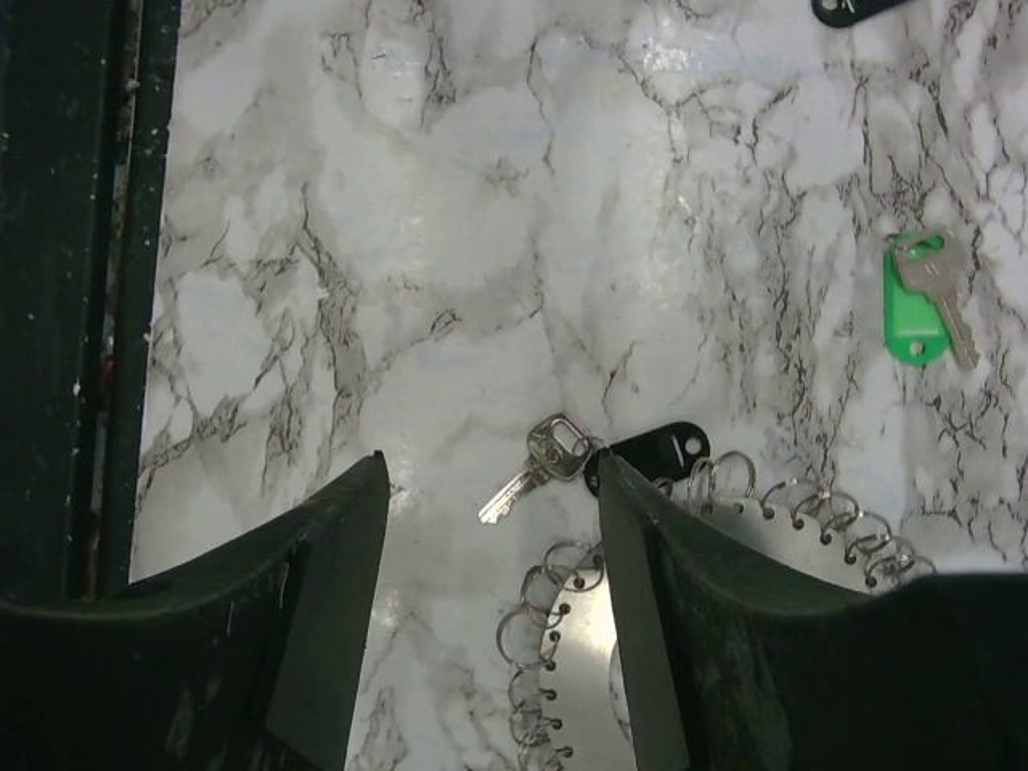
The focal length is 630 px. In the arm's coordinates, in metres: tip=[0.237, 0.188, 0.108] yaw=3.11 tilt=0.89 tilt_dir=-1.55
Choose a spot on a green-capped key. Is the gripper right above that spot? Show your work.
Green-capped key: pixel (916, 330)
Spot straight below the gripper: (520, 442)
Gap right in the picture ≈ 0.147 m
Gap up in the picture ≈ 0.041 m
Picture right, in the arm's axes = (cos(yaw), sin(yaw)) = (cos(3.11), sin(3.11)) = (-1.000, 0.032)
Picture up, in the arm's axes = (-sin(yaw), cos(yaw)) = (-0.032, -1.000)
Move = gap right × picture right + gap up × picture up = 0.147 × (-1.000, 0.032) + 0.041 × (-0.032, -1.000) = (-0.148, -0.036) m
Target = tip + move = (0.237, 0.188) + (-0.148, -0.036) = (0.089, 0.152) m
Distance to move = √((-0.148)² + (-0.036)²) = 0.152 m
Lined up (within 0.02 m)? 0.152 ≥ 0.02, so no
